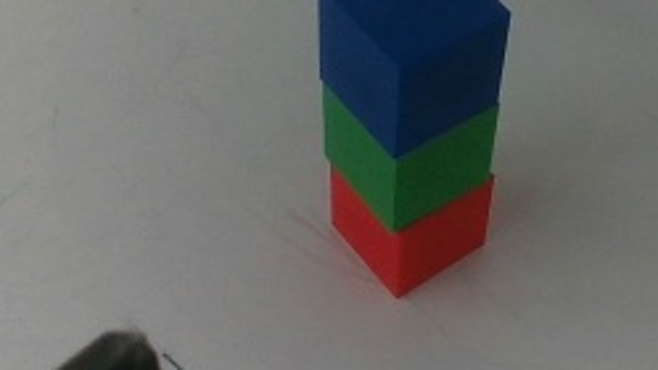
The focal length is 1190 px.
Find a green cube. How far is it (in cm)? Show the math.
Position in the image: (405, 186)
Edges: (328, 154), (488, 174)
Apparent span = sqrt((488 - 328)^2 + (174 - 154)^2) = 161 px
Physical span: about 6.6 cm
Depth = focal length * physical span / apparent span = 1190 * 6.6 / 161 = 48.8 cm
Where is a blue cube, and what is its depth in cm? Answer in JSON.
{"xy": [410, 17], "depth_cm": 42.0}
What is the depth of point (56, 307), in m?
0.496
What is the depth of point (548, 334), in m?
0.511
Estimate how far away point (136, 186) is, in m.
0.542
